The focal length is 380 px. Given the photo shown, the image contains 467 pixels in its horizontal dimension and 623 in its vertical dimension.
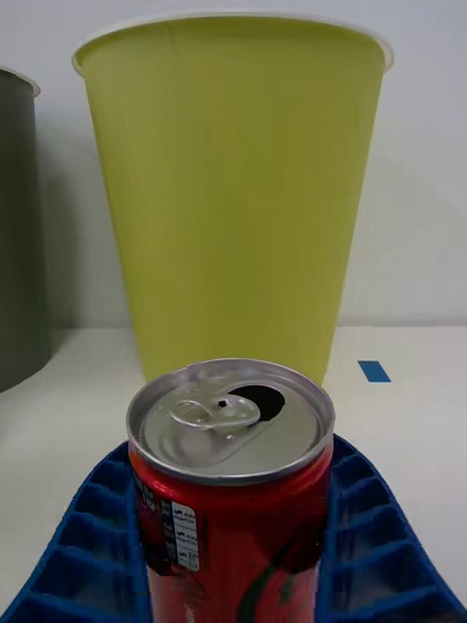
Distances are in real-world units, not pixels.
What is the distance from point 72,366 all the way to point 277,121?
26.8 centimetres

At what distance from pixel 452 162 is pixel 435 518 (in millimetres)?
323

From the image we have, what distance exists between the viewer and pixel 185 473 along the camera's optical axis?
8.4 centimetres

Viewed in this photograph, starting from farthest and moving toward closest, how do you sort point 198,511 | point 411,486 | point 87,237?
point 87,237 → point 411,486 → point 198,511

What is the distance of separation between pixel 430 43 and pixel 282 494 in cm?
39.9

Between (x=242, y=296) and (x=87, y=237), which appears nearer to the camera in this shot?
(x=242, y=296)

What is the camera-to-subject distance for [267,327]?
0.242 m

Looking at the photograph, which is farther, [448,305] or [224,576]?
[448,305]

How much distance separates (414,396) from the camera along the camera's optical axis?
0.294m

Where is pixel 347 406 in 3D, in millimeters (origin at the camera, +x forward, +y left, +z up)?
(283, -86, -70)

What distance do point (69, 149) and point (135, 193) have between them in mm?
192

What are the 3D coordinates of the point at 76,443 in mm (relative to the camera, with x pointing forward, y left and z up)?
(244, 100, -84)

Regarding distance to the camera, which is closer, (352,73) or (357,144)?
(352,73)

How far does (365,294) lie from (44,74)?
37.6 cm

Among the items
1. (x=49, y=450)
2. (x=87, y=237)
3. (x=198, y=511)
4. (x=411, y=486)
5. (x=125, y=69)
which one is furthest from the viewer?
(x=87, y=237)

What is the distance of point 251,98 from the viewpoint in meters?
0.182

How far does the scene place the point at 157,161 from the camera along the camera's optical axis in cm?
20.3

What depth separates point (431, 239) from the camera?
1.292ft

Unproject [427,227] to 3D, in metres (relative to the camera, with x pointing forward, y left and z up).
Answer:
(0.388, -0.200, 0.087)

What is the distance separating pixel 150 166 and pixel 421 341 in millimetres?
322

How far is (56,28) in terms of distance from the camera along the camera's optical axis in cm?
32.5

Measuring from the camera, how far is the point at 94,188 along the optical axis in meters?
0.373

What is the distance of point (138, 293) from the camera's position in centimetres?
26.3
